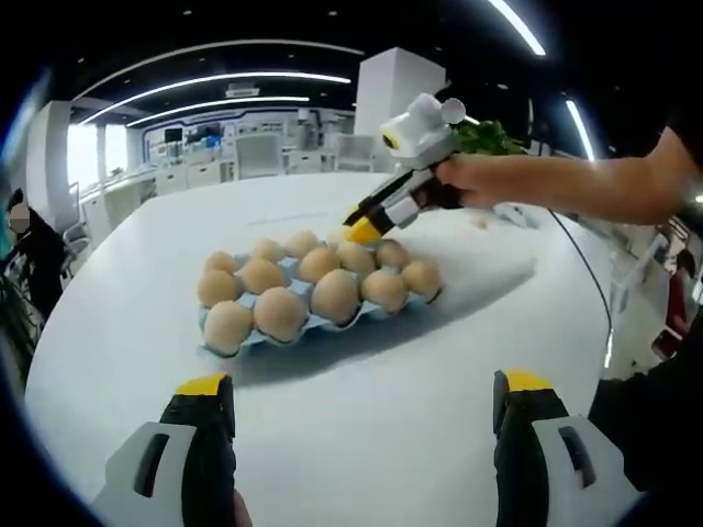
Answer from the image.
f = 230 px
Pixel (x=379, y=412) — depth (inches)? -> 5.7 in
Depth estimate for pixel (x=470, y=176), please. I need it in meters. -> 0.226 m
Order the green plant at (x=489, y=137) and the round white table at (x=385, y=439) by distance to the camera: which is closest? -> the round white table
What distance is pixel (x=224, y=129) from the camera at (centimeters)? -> 409.5 cm
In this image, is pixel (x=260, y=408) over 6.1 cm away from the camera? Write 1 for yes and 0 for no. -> 1
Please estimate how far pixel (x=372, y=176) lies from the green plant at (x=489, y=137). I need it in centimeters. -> 58.0 cm
